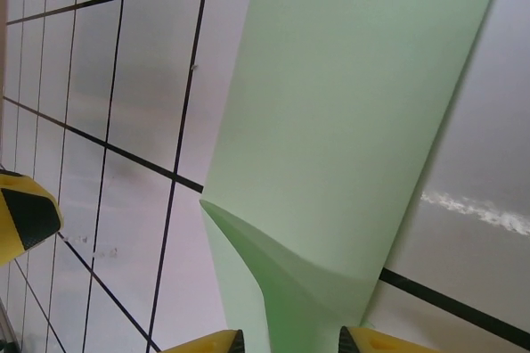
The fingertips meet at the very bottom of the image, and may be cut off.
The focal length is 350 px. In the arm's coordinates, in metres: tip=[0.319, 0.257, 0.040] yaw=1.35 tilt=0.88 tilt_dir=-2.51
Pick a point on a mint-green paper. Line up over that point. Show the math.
Mint-green paper: at (343, 84)
Spot straight below the gripper: (352, 326)
Offset right in the picture ≈ 0.002 m
Offset up in the picture ≈ 0.079 m
Picture right, in the arm's axes = (cos(yaw), sin(yaw)) = (cos(1.35), sin(1.35)) = (0.219, 0.976)
Picture up, in the arm's axes = (-sin(yaw), cos(yaw)) = (-0.976, 0.219)
Move = offset right · picture right + offset up · picture up = 0.002 · (0.219, 0.976) + 0.079 · (-0.976, 0.219) = (-0.077, 0.019) m
Goal = tip + move = (0.319, 0.257) + (-0.077, 0.019) = (0.242, 0.276) m
Length of the move = √((-0.077)² + 0.019²) = 0.079 m
Lined up already (within 0.02 m)? 0.079 ≥ 0.02, so no
